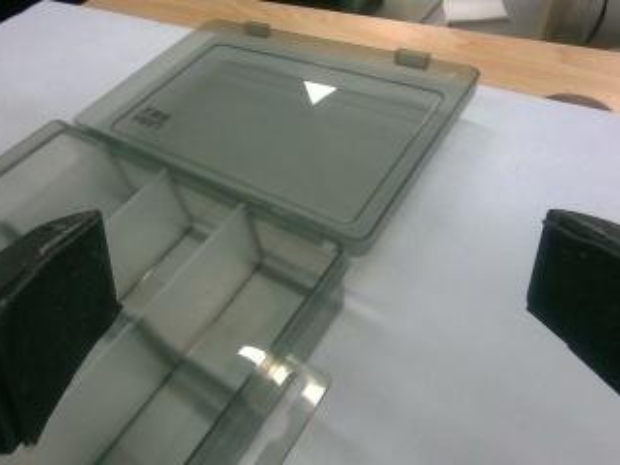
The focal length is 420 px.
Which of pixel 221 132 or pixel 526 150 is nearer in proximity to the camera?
pixel 526 150

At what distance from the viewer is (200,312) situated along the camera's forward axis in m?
0.178

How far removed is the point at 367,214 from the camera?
0.712ft

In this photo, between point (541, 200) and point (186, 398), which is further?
point (541, 200)

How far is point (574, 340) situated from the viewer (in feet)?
0.249

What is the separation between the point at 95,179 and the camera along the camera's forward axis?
21.9 centimetres

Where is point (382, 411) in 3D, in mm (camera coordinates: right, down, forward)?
(27, 67, 159)

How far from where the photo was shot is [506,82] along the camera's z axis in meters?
0.308

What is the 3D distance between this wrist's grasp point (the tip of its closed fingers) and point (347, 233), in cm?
9.8

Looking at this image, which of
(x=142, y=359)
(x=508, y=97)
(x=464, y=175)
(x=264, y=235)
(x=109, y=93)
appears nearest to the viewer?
(x=142, y=359)

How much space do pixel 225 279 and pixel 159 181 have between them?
56 mm

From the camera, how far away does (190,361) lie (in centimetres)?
17.9

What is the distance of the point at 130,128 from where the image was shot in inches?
10.46

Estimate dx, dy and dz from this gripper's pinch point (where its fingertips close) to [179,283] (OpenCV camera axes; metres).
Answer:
(-0.054, 0.013, 0.047)

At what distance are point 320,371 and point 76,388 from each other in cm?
8.9

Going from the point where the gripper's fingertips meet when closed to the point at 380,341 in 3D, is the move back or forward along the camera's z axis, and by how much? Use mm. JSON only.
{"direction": "forward", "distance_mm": 64}

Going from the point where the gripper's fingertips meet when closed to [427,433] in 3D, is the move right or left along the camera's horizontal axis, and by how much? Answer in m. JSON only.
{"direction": "right", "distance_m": 0.039}

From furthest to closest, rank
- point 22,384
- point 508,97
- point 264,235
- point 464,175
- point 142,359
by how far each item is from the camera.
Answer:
point 508,97 → point 464,175 → point 264,235 → point 142,359 → point 22,384

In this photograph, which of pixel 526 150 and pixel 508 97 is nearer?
pixel 526 150

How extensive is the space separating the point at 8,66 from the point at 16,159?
9.32 inches

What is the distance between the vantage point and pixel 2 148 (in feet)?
0.984

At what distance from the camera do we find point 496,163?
0.754ft

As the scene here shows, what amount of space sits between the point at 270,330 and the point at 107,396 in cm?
6.8

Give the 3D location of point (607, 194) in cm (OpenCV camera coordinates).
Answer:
(14.3, -1.8, 20.8)

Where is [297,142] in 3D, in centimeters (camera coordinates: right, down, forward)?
(-0.8, -5.5, 25.9)

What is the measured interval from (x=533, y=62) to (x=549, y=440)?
0.272 m

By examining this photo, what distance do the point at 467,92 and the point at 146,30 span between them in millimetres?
300
